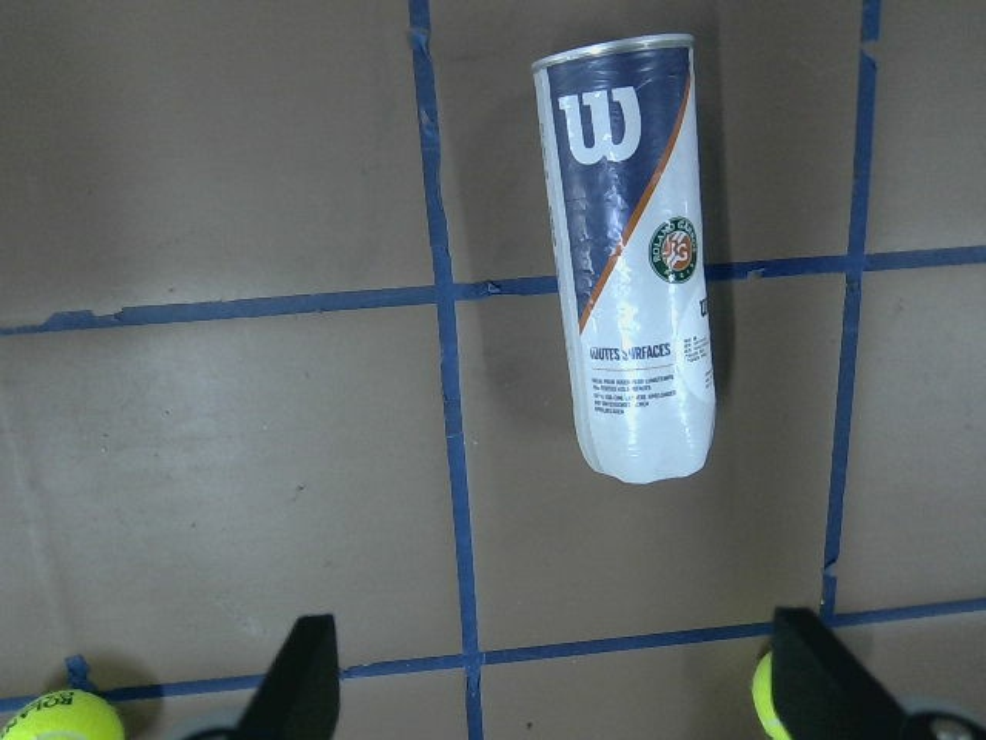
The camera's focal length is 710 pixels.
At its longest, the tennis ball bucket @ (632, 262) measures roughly 208 millimetres.
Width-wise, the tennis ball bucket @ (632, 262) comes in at 69 millimetres.
